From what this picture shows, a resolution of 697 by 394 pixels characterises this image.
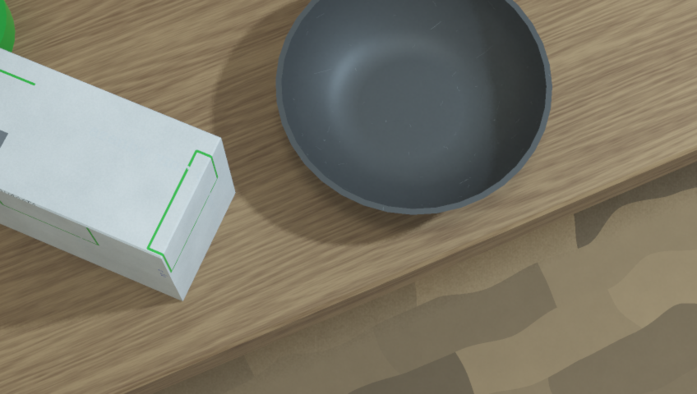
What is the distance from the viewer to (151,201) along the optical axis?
1.974 feet

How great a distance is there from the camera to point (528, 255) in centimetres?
144.5

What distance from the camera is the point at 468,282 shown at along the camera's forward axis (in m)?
1.436

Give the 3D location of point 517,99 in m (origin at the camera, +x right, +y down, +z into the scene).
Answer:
(0.088, -0.051, 0.687)

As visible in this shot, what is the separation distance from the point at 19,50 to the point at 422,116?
0.222 metres

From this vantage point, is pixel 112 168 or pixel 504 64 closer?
pixel 112 168

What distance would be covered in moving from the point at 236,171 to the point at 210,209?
50mm

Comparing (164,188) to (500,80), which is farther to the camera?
(500,80)

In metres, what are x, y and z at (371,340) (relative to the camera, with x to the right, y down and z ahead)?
(0.025, 0.155, 1.416)

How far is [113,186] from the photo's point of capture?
1.982 ft

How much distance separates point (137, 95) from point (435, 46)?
0.534 feet

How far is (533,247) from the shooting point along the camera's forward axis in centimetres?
144.8

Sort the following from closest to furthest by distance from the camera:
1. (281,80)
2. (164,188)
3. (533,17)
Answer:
(164,188) < (281,80) < (533,17)

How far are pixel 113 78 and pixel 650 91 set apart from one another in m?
0.290

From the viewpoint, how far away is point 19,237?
682 mm

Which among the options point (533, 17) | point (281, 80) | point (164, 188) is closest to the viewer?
point (164, 188)

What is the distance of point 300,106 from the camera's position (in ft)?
2.238

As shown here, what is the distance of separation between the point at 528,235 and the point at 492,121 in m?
0.774

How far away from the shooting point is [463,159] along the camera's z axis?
68.9cm

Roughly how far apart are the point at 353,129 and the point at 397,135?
0.023m

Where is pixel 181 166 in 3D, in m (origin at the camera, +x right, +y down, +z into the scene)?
(-0.077, -0.014, 0.607)

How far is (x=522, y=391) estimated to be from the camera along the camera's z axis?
139.8 centimetres

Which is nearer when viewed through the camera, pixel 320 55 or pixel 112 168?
pixel 112 168
